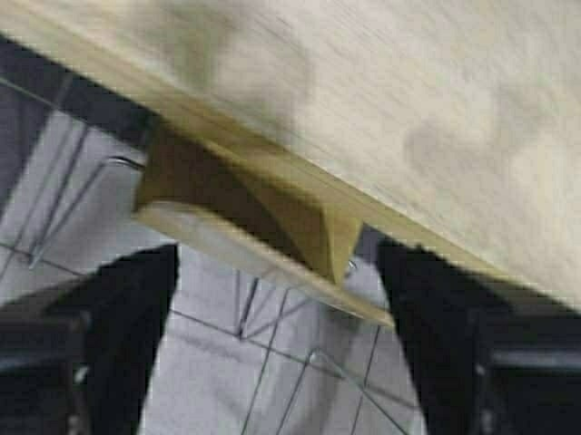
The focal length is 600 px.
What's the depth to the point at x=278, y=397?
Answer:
The point at x=278, y=397 has a depth from the camera of 1.25 m.
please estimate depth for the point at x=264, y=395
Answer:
Looking through the camera, the point at x=264, y=395 is about 1.24 m away.
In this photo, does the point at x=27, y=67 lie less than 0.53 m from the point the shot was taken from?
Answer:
Nope
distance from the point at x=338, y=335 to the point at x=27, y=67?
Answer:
The distance from the point at x=338, y=335 to the point at x=27, y=67 is 0.82 m.
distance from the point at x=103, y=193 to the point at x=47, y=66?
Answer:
The direct distance between the point at x=103, y=193 and the point at x=47, y=66 works out to 0.25 m.
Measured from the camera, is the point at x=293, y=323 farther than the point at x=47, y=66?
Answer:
Yep
